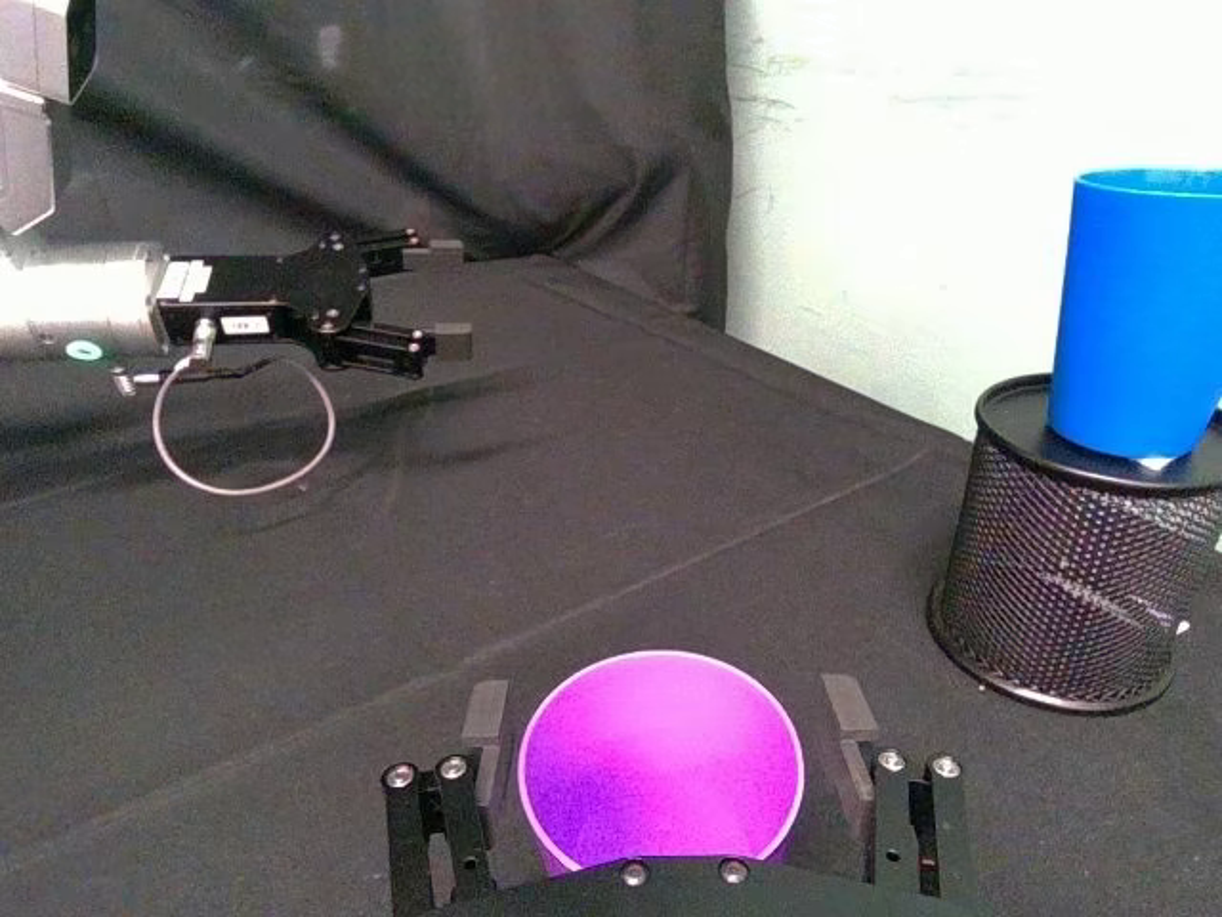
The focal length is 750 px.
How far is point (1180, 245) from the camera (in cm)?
20.4
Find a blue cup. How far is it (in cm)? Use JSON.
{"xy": [1138, 335], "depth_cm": 22.1}
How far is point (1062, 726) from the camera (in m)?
0.266
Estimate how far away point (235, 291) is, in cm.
37.2
